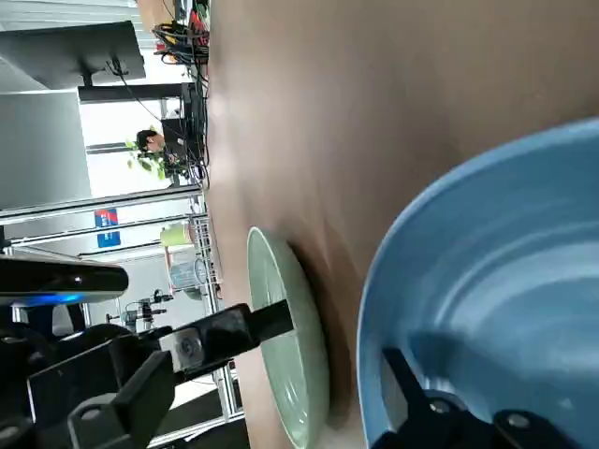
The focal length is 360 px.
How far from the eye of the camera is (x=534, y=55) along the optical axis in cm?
8.7

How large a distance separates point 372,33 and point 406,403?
14.1cm

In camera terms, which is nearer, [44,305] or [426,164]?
[426,164]

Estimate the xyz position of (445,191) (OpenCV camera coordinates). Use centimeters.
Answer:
(3.9, -0.9, 9.7)

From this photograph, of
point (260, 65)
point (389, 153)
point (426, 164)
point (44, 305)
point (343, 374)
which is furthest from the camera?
point (260, 65)

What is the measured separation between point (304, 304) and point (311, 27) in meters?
0.178

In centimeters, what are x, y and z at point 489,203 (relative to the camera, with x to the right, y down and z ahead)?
(4.9, -0.6, 9.3)

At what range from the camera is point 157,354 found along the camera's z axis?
0.133 meters

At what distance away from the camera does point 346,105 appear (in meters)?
0.185

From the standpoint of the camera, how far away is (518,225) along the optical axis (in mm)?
93

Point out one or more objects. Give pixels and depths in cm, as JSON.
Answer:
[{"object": "green plate", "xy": [290, 355], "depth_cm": 36.8}]

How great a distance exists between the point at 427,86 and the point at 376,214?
0.065m

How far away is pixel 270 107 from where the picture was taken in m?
0.327

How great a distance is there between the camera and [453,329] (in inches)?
4.99

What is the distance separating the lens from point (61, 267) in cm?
21.6

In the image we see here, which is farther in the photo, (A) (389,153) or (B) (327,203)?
(B) (327,203)

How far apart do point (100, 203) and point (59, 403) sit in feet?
4.646

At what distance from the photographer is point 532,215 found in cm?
8.8
